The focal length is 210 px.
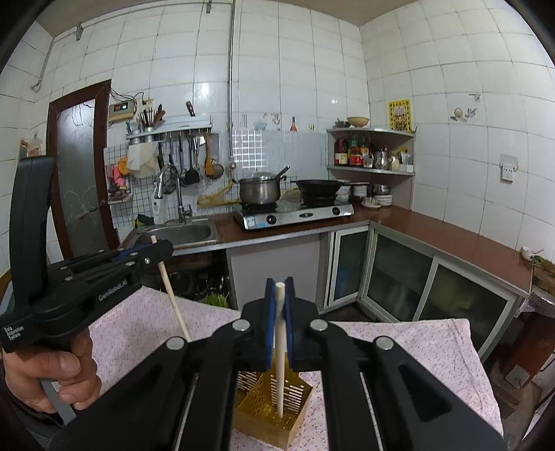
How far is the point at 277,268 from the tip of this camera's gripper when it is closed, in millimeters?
1106

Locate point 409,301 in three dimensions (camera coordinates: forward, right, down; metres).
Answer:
(1.071, 0.805, 0.450)

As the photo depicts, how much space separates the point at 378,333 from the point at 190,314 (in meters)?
0.491

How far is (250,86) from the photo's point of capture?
1323mm

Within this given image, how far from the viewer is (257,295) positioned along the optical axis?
3.956 feet

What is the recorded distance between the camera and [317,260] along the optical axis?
132.5 centimetres

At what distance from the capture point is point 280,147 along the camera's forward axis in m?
1.551

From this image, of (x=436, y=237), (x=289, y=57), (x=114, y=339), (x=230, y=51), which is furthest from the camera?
(x=289, y=57)

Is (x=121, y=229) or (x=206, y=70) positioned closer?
(x=206, y=70)

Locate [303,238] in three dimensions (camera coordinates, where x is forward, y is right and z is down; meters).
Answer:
(1.222, 0.144, 0.059)

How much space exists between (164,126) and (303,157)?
107.9 centimetres

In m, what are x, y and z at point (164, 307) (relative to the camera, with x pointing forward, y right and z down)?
(0.530, -0.334, 0.232)

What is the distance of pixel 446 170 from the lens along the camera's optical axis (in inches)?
45.80

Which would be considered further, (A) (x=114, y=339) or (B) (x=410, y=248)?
(B) (x=410, y=248)

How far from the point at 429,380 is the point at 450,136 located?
1.711 metres

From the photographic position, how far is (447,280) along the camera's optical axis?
80.2 cm

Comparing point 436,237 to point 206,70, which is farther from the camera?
point 206,70

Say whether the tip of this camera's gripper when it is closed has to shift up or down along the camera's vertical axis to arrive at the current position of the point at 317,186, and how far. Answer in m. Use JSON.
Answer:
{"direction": "up", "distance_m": 0.299}

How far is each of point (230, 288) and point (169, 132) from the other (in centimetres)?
105.1

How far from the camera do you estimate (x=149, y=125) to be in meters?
1.080

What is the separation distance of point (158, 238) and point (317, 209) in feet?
3.062

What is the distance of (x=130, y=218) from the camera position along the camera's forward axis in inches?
50.02

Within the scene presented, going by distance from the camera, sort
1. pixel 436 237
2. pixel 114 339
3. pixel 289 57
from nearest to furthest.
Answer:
pixel 114 339 → pixel 436 237 → pixel 289 57

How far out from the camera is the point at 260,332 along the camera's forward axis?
0.238 ft

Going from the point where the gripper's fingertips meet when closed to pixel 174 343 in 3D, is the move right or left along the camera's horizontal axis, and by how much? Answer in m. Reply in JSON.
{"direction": "left", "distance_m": 0.036}

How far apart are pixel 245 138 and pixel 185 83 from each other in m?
0.630

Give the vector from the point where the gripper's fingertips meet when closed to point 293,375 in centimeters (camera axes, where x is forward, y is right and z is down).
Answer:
(9.7, 1.9, 15.4)
